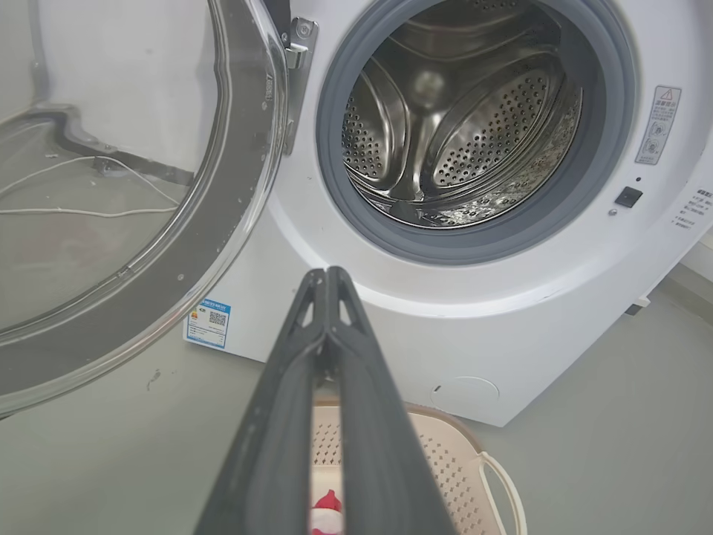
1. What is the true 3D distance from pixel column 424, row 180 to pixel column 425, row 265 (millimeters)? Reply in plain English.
Around 376 millimetres, point to point.
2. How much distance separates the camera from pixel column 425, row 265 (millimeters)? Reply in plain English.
Maybe 514 millimetres.
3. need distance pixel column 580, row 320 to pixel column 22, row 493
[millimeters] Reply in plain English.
approx 769 millimetres
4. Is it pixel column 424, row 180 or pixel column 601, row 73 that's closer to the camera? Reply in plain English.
Pixel column 601, row 73 is nearer.
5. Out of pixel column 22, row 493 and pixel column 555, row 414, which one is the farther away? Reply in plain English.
Pixel column 555, row 414 sits farther back.
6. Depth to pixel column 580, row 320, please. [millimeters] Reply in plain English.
Depth: 528 millimetres.
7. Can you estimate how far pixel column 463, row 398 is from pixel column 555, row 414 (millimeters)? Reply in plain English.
Looks like 299 millimetres.
